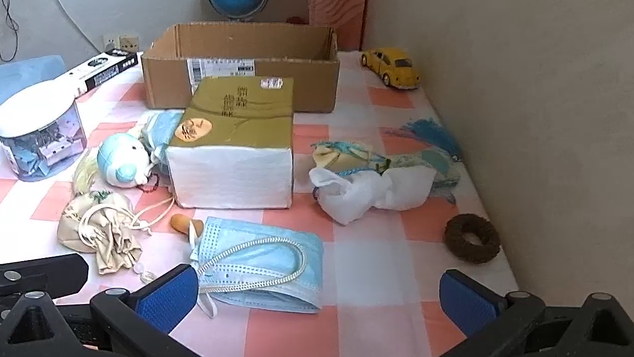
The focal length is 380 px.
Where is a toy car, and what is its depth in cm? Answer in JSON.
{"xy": [391, 67], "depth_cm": 48.8}
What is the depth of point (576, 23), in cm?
19.3
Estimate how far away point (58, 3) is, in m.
1.133
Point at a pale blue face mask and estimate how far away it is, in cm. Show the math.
Pixel: (260, 264)
Edges: (257, 223), (257, 308)
Size in pixels = 308 - 223 = 85 px
Actual size ≈ 5.3 cm
Depth = focal length × actual size / size in pixels = 380 × 5.3 / 85 = 23.7 cm
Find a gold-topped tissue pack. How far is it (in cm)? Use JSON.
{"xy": [231, 145], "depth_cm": 26.1}
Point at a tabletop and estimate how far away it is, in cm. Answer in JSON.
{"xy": [373, 329], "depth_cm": 21.7}
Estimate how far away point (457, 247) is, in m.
0.263
